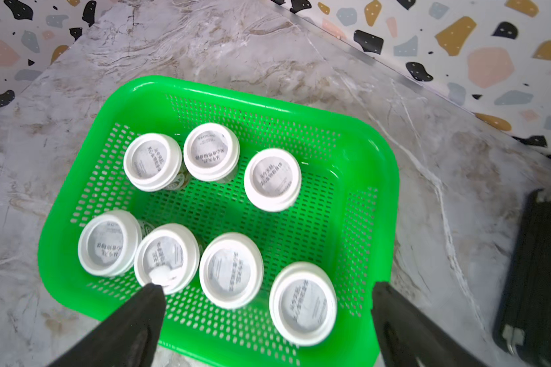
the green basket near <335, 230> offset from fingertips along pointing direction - 0.18 m
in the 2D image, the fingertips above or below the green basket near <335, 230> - below
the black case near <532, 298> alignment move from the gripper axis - right 0.30 m, then down 0.15 m
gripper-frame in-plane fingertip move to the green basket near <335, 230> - right 0.09 m, then down 0.13 m
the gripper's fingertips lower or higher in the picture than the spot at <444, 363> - higher
